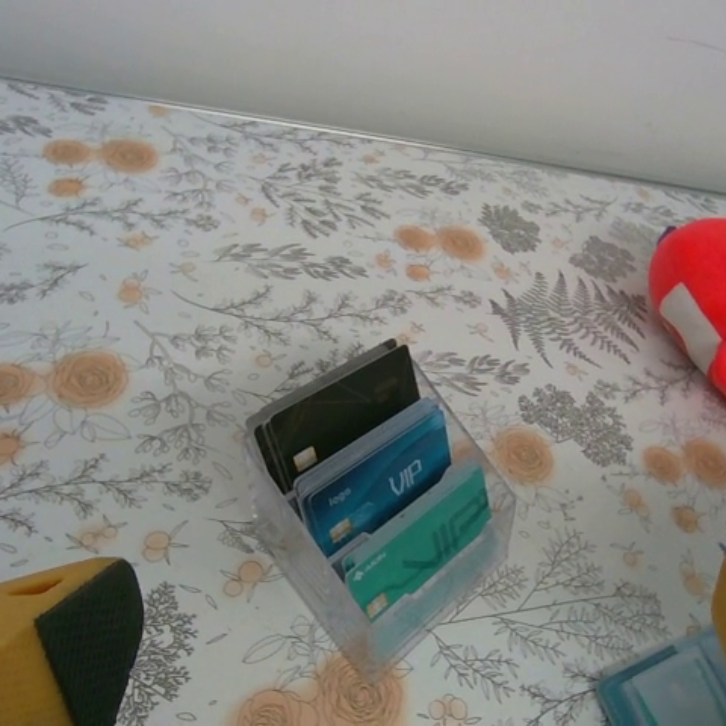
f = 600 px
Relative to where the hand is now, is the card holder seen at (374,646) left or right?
left
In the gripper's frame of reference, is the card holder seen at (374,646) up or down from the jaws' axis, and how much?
15.5cm down
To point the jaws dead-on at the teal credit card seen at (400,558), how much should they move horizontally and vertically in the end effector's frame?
0.9cm to the left / 12.9cm down
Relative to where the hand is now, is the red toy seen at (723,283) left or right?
right
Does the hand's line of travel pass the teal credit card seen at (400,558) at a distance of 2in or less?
no
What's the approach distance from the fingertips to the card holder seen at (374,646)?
11.5cm
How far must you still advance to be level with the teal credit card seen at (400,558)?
14.2cm
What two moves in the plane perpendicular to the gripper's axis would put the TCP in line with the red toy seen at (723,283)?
21.7cm to the right / 5.8cm down
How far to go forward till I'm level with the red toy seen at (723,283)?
34.1cm
